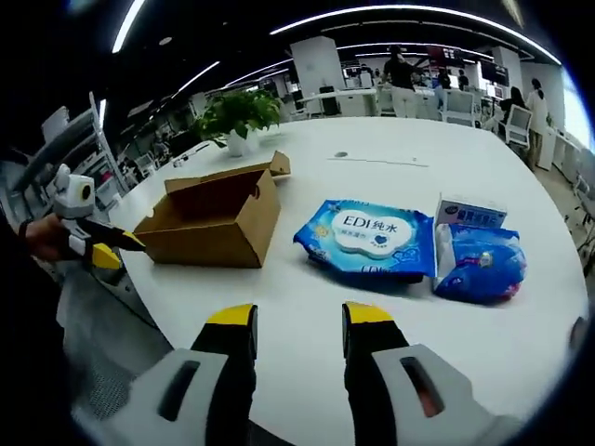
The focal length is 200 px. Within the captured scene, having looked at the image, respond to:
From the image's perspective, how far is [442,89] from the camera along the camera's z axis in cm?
144.8

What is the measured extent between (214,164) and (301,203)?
0.612 metres

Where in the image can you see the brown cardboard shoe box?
[211, 222]

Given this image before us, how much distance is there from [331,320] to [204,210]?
1.221ft

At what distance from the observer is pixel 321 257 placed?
0.239 m

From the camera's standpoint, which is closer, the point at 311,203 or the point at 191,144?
the point at 311,203

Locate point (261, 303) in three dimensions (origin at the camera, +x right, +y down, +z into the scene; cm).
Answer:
(-4.8, 11.0, 23.7)

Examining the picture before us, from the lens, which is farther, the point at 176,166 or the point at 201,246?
the point at 176,166

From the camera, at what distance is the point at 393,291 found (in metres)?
0.205

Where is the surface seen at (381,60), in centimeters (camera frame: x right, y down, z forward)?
(237.0, -453.3, 382.6)

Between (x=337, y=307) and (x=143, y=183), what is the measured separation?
5.413 ft

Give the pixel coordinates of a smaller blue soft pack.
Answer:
(479,265)

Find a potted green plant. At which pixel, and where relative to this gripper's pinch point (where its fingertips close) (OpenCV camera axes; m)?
(237, 117), offset (-0.243, -0.444, 0.521)

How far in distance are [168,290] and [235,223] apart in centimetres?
20.9

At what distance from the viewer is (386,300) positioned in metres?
0.199

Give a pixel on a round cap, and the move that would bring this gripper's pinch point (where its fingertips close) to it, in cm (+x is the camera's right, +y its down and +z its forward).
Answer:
(341, 155), offset (11.5, -24.3, 41.6)

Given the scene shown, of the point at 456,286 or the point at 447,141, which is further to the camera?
the point at 447,141

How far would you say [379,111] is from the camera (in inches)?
98.88

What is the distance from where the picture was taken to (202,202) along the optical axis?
414 mm

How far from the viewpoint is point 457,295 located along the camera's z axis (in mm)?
160

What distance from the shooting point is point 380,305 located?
0.644ft

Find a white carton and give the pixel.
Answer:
(469, 214)
